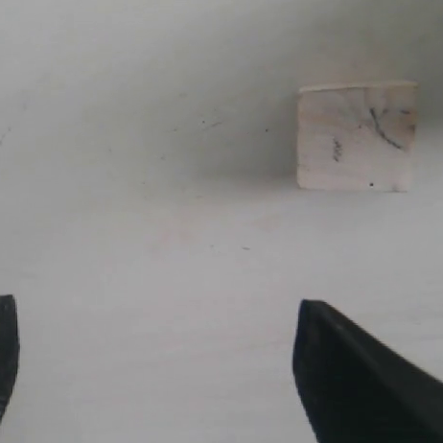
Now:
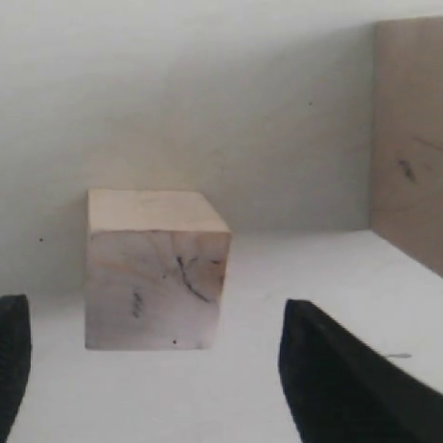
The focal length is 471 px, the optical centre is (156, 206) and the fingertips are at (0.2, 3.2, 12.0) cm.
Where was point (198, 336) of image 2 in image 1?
[392, 180]
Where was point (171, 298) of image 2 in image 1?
[366, 145]
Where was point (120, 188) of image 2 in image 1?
[330, 83]
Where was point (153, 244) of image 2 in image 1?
[348, 99]
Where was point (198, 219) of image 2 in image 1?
[390, 80]
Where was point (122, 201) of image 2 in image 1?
[328, 85]
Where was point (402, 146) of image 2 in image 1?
out of view
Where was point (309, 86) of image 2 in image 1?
out of view
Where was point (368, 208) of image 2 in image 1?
out of view
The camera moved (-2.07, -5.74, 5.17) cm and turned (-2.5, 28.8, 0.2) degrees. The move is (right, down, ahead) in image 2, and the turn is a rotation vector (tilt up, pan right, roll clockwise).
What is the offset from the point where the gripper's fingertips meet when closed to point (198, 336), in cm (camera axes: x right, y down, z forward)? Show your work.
Match in image 1: (392, 180)
Lens distortion: small
Corrected for the turn = (392, 180) rotated by (2.5, -28.8, -0.2) degrees = (138, 162)
Parallax in y = 162 − 336 = -174 px
Pixels from centre = 162 − 206 = -44 px
Depth = (focal length × move down − pixels from centre × move ahead) / parallax = (471 × (-5.74) − (-44) × 5.17) / (-174) = (-2703.54 − (-227.48)) / (-174) = -2476.06 / (-174) = 14.2 cm
Right of the camera = (x − centre x) × depth / focal length = (198 − 156) × 14.2 / 471 = 1.3 cm
Down from the camera = (y − centre y) × depth / focal length = (336 − 206) × 14.2 / 471 = 3.9 cm
Offset = (right, down, depth) − fingertips = (1.3, 3.9, 14.2) − (0.2, 3.2, 12.0) = (1.1, 0.7, 2.2) cm
Would the fingertips close on that exact spot? no
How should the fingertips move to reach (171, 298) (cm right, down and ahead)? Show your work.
Match in image 1: (366, 145)
Lens distortion: small
Corrected for the turn = (366, 145) rotated by (2.5, -28.8, -0.2) degrees = (117, 129)
Parallax in y = 129 − 298 = -169 px
Pixels from centre = 129 − 206 = -77 px
Depth = (focal length × move down − pixels from centre × move ahead) / parallax = (471 × (-5.74) − (-77) × 5.17) / (-169) = (-2703.54 − (-398.09)) / (-169) = -2305.45 / (-169) = 13.6 cm
Right of the camera = (x − centre x) × depth / focal length = (171 − 156) × 13.6 / 471 = 0.4 cm
Down from the camera = (y − centre y) × depth / focal length = (298 − 206) × 13.6 / 471 = 2.7 cm
Offset = (right, down, depth) − fingertips = (0.4, 2.7, 13.6) − (0.2, 3.2, 12.0) = (0.2, -0.5, 1.6) cm
Would the fingertips close on that exact spot? no
